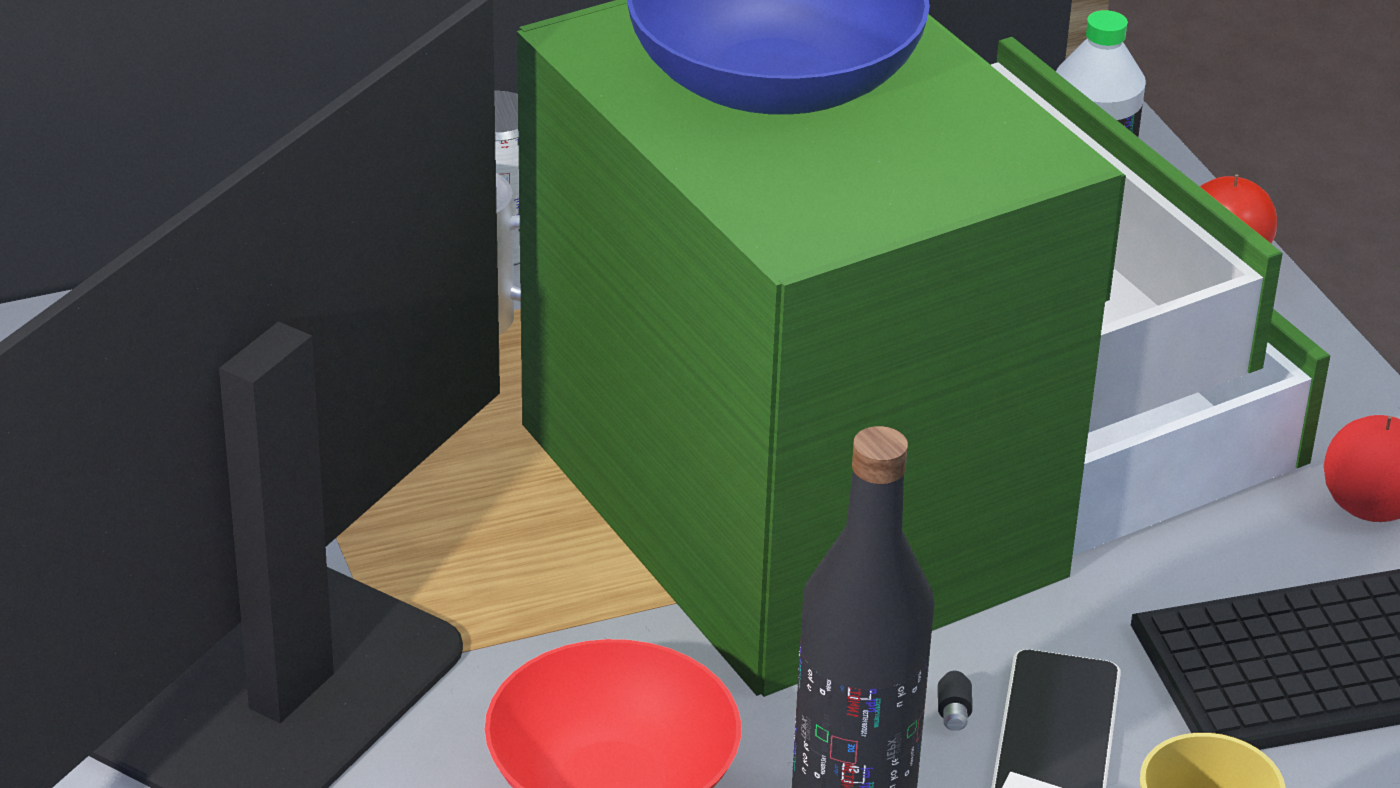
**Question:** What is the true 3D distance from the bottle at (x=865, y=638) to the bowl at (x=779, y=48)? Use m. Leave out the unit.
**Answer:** 0.43

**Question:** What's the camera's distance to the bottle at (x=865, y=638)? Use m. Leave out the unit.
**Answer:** 1.77

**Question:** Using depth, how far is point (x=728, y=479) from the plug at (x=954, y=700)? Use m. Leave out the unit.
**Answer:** 0.20

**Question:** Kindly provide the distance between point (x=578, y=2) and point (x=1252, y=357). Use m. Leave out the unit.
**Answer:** 0.69

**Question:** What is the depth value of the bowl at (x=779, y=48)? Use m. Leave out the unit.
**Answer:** 2.00

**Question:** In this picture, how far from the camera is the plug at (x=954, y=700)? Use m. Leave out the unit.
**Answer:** 1.98

